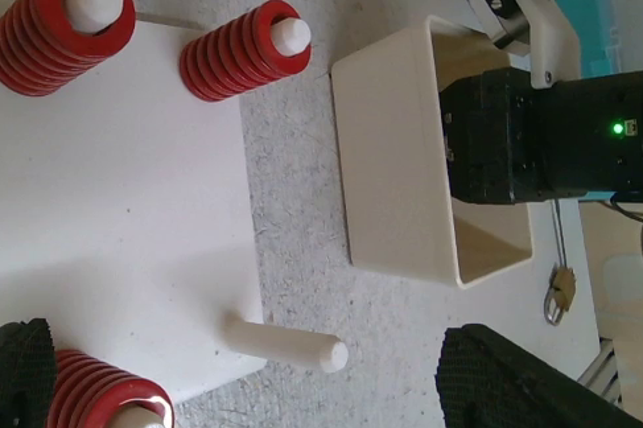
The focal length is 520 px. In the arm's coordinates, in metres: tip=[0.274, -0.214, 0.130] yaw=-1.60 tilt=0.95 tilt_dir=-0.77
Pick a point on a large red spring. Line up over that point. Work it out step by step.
Large red spring: pixel (95, 390)
Where the gripper would land: (22, 316)
Offset right in the image: about 0.001 m
Offset up in the image: about -0.016 m
Image right, in the arm's axes = (cos(yaw), sin(yaw)) = (cos(-1.60), sin(-1.60)) = (-0.029, -1.000)
Image up, in the arm's axes = (-sin(yaw), cos(yaw)) = (1.000, -0.029)
Move = offset right * image right + offset up * image up = 0.001 * (-0.029, -1.000) + (-0.016) * (1.000, -0.029) = (-0.016, -0.001) m
New position = tip + move = (0.274, -0.214) + (-0.016, -0.001) = (0.258, -0.215) m
Length of the move = sqrt((-0.016)^2 + (-0.001)^2) = 0.016 m
Lined up before moving (within 0.02 m)? 0.016 < 0.02, so yes
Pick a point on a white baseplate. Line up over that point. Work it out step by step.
White baseplate: pixel (110, 186)
Where the gripper would land: (22, 316)
Offset right in the image: about 0.027 m
Offset up in the image: about 0.050 m
Image right, in the arm's axes = (cos(yaw), sin(yaw)) = (cos(-1.60), sin(-1.60)) = (-0.029, -1.000)
Image up, in the arm's axes = (-sin(yaw), cos(yaw)) = (1.000, -0.029)
Move = offset right * image right + offset up * image up = 0.027 * (-0.029, -1.000) + 0.050 * (1.000, -0.029) = (0.049, -0.028) m
New position = tip + move = (0.274, -0.214) + (0.049, -0.028) = (0.323, -0.242) m
Length of the move = sqrt(0.049^2 + (-0.028)^2) = 0.056 m
Lined up before moving (within 0.02 m)? 0.056 >= 0.02, so no
